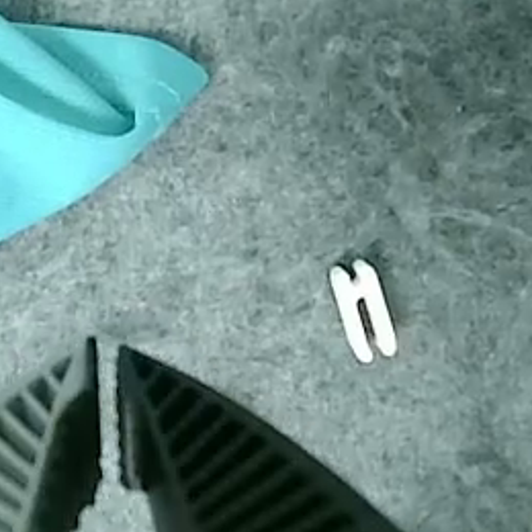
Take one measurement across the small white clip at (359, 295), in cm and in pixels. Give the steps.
Actual span: about 1.9 cm
Edge pixels: (350, 265), (376, 351)
Span in the image = sqrt((376 - 350)^2 + (351 - 265)^2) = 90 px
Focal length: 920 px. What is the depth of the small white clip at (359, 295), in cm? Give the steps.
Distance = focal length * actual span / span in the image = 920 * 1.9 / 90 = 19.4 cm
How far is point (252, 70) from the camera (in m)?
0.20
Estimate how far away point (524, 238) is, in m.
0.19
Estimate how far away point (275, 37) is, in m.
0.20
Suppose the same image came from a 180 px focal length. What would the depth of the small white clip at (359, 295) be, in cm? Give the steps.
Distance = focal length * actual span / span in the image = 180 * 1.9 / 90 = 3.8 cm
